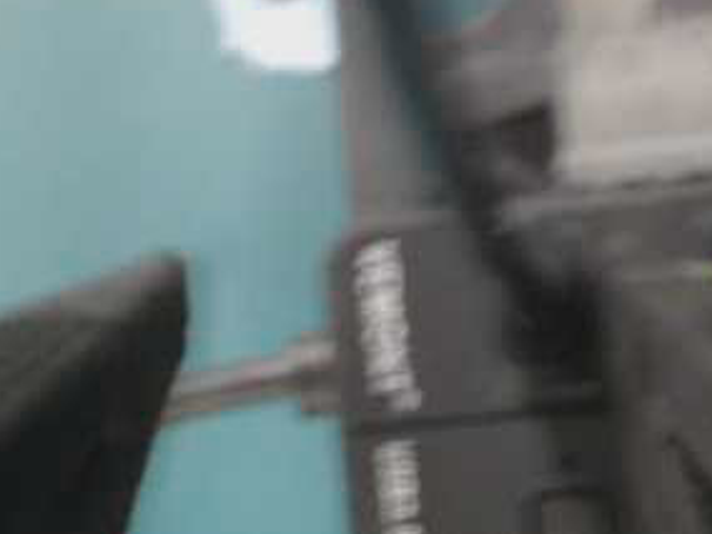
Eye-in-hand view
Work out how far point x=617, y=442 is from the camera's viewpoint. No need to be exact.
Answer: about 164 mm
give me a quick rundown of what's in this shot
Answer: A dark block with white lettering sits in the middle over a teal surface, with a thin greyish rod or cable meeting its left side. A dark, pointed gripper finger comes in from the left edge. The right side is crowded with blurry dark and pale grey parts that are hard to make out.
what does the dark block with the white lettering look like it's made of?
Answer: Black or dark grey plastic
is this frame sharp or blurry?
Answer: It's quite blurry, with soft edges and smeared lettering throughout.
